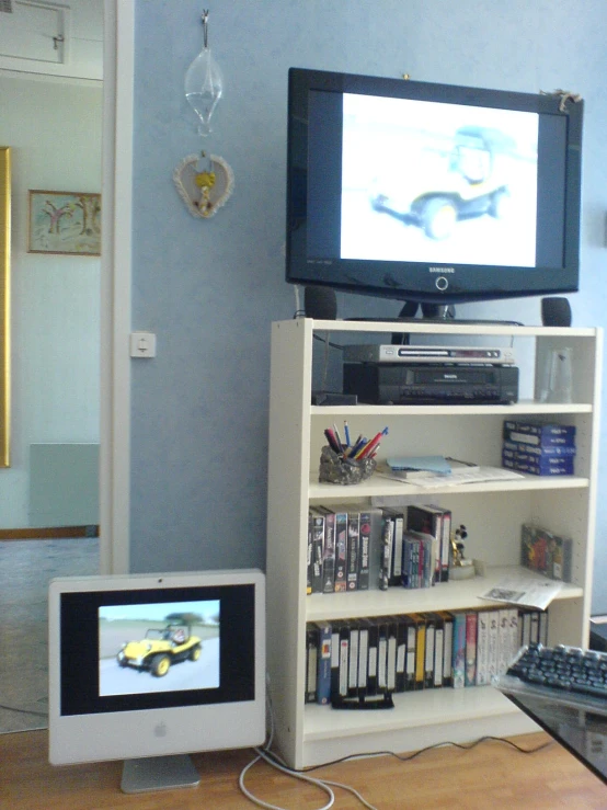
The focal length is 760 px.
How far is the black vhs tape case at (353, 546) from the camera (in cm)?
200.2
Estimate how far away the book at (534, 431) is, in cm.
209.8
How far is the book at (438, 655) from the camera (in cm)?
210.5
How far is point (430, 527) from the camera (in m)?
2.11
